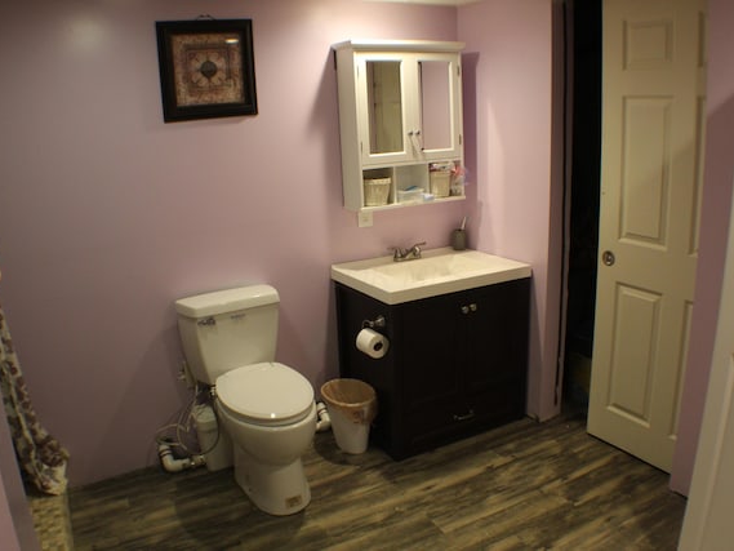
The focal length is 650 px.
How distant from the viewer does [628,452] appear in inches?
116

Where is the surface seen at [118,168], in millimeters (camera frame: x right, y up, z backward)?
(-1030, 444, -2706)

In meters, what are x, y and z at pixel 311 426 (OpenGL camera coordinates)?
(-0.22, -0.60, -2.57)

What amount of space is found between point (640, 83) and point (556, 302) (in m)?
1.10

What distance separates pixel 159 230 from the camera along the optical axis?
9.27ft

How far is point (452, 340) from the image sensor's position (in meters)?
3.01

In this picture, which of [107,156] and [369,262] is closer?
[107,156]

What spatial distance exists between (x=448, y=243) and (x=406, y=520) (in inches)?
62.3

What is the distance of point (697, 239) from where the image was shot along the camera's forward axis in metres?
2.52

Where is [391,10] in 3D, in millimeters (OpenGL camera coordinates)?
(120, 1289, -3152)

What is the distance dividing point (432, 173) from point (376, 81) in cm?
55

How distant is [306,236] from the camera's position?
125 inches

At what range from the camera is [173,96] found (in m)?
2.73

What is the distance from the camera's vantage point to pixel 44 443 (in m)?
2.71

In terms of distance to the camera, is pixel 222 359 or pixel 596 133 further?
pixel 596 133

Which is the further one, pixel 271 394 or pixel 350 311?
pixel 350 311

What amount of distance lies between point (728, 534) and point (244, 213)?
2.25 m

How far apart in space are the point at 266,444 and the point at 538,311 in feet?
4.93

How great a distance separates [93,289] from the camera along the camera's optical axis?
275 centimetres

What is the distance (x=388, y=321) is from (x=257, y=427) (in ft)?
2.42

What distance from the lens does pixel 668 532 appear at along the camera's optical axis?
243cm
